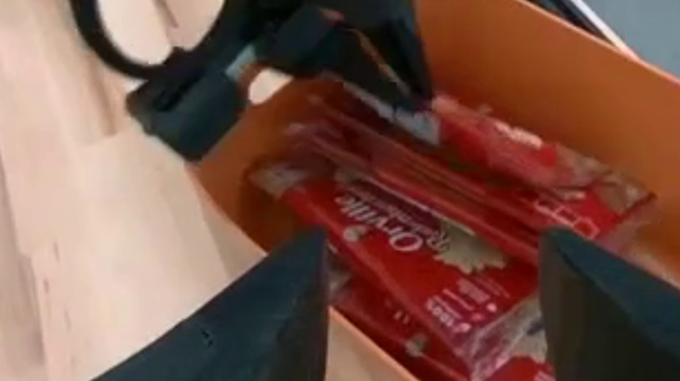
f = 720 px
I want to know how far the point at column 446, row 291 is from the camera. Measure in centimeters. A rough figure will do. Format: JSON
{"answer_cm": 35}
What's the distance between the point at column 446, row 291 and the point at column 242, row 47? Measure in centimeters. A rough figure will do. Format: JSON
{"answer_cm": 16}
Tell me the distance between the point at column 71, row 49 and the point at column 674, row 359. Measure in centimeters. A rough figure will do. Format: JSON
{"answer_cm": 56}
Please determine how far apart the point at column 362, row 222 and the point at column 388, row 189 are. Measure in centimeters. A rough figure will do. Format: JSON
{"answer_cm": 2}
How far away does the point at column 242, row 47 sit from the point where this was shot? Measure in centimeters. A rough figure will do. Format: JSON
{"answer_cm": 28}
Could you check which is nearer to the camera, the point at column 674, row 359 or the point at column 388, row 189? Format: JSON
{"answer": "point at column 674, row 359"}
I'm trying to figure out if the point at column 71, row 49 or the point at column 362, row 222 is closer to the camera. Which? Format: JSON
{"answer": "point at column 362, row 222"}
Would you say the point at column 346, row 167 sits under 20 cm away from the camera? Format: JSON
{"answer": false}
